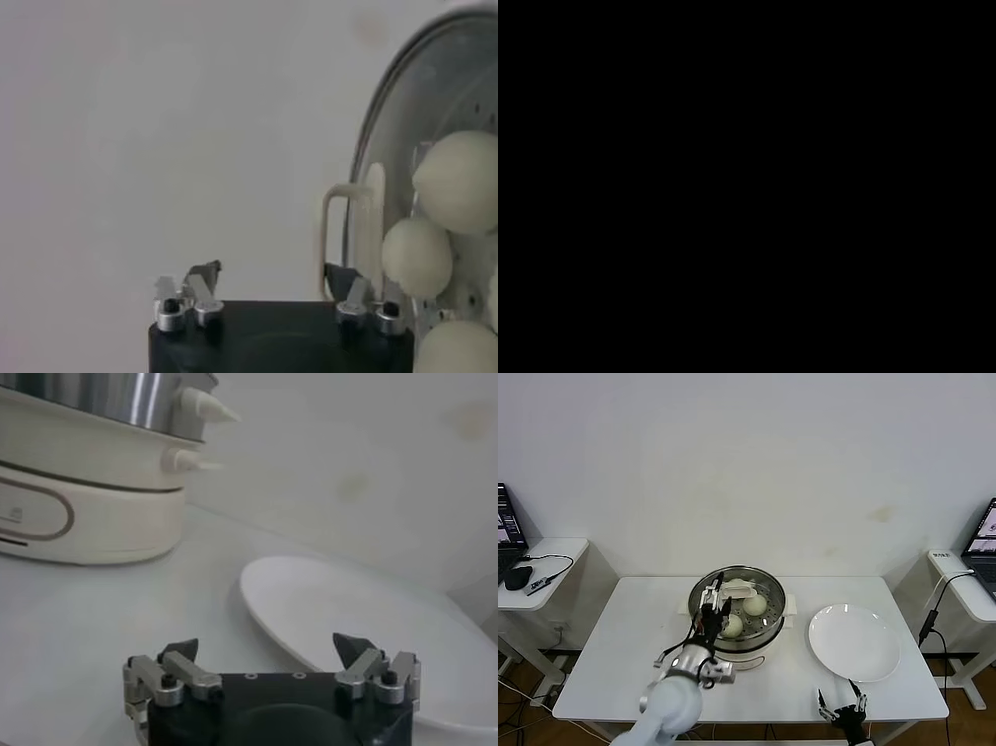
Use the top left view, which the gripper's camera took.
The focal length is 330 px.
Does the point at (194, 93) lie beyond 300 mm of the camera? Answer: Yes
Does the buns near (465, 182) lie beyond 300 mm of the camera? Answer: No
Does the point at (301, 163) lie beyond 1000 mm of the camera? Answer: No
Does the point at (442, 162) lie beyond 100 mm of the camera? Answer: Yes
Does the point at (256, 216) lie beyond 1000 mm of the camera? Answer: No
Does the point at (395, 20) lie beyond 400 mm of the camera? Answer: Yes
